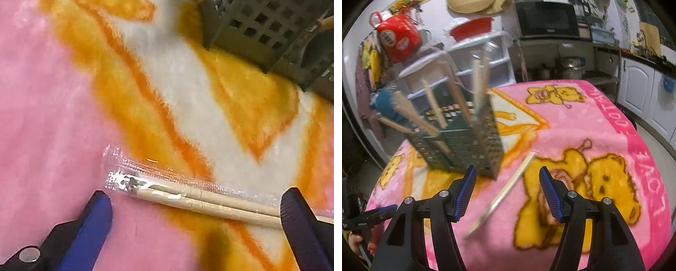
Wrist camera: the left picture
need distance the surface at (x=261, y=210) to the dark green perforated utensil holder at (x=294, y=21)
Answer in a sentence. The surface at (x=261, y=210) and the dark green perforated utensil holder at (x=294, y=21) sit about 0.143 m from each other.
distance from camera to the dark green perforated utensil holder at (x=294, y=21)? Answer in a sentence. The dark green perforated utensil holder at (x=294, y=21) appears at a camera distance of 0.199 m.
From this vantage point, how far off is the surface at (x=281, y=87)? Answer in a sentence. From the lens, the surface at (x=281, y=87) is about 0.238 m away.
What's the distance from my viewpoint to the surface at (x=160, y=219)? Answer in a sentence. In camera coordinates, the surface at (x=160, y=219) has a depth of 0.129 m.
Depth estimate for the surface at (x=69, y=65), please. Answer in a sentence. In camera coordinates, the surface at (x=69, y=65) has a depth of 0.150 m.
How far apart, point to point, are the surface at (x=281, y=87) and the surface at (x=60, y=227)? Answer in a sentence. The actual distance between the surface at (x=281, y=87) and the surface at (x=60, y=227) is close to 0.211 m.
